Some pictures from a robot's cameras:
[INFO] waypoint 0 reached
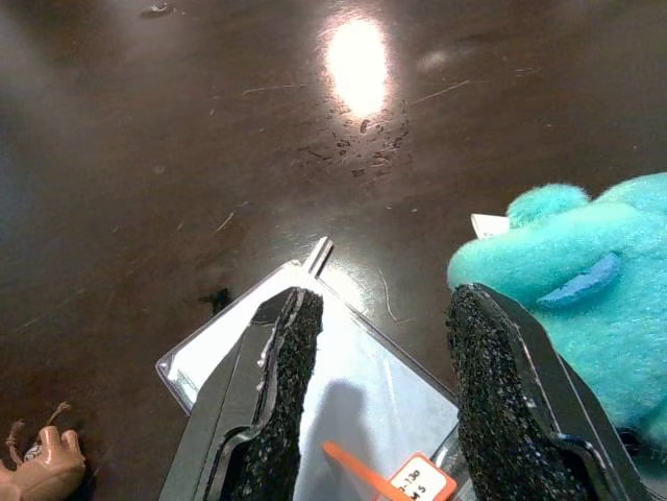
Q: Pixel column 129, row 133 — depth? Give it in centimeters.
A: Roughly 23.5 centimeters
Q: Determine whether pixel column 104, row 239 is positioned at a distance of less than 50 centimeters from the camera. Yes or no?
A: Yes
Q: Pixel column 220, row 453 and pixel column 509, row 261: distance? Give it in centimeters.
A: Roughly 8.4 centimeters
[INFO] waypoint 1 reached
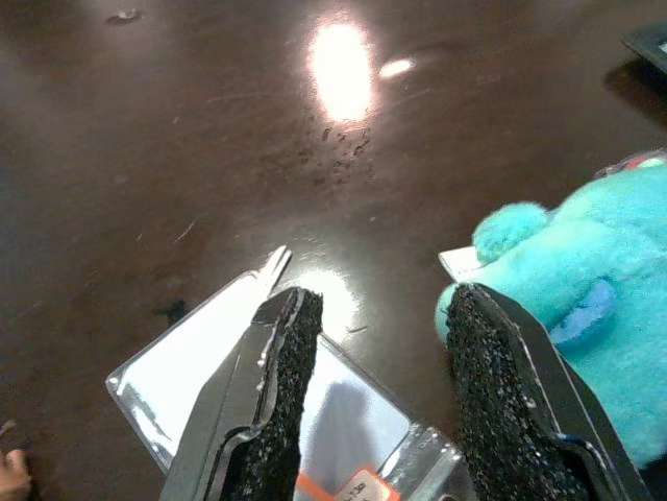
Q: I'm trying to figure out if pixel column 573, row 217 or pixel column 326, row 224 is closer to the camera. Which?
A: Pixel column 573, row 217
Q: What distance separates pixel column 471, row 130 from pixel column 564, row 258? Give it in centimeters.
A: Roughly 10.5 centimeters
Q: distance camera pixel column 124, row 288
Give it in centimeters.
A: Roughly 17.1 centimeters
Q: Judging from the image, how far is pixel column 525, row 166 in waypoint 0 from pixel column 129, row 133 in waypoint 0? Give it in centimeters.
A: Roughly 20.8 centimeters
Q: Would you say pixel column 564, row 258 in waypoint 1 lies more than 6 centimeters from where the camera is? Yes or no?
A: Yes
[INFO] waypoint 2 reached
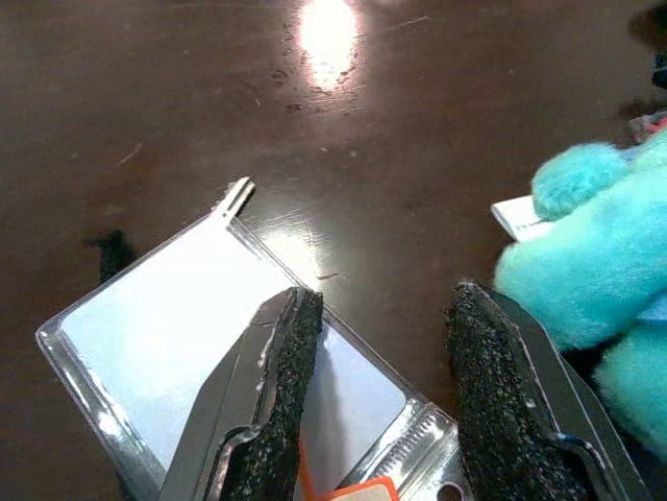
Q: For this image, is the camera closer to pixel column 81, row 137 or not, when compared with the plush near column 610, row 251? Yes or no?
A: No
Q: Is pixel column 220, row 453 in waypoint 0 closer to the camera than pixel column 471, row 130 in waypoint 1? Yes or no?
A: Yes
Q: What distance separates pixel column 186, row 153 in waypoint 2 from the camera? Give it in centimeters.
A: Roughly 15.5 centimeters
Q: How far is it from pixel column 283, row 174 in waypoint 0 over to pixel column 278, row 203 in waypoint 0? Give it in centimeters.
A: Roughly 1.9 centimeters
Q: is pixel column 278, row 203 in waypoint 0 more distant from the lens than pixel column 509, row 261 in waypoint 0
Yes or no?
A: Yes
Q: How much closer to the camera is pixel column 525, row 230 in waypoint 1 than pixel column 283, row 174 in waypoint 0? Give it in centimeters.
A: 7.2 centimeters
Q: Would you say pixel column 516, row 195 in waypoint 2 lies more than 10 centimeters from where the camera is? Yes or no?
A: Yes
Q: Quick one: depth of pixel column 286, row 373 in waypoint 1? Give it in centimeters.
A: Roughly 8.1 centimeters
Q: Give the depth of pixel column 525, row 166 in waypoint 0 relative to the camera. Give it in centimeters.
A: Roughly 18.1 centimeters
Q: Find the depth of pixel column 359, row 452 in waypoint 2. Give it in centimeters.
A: Roughly 10.2 centimeters
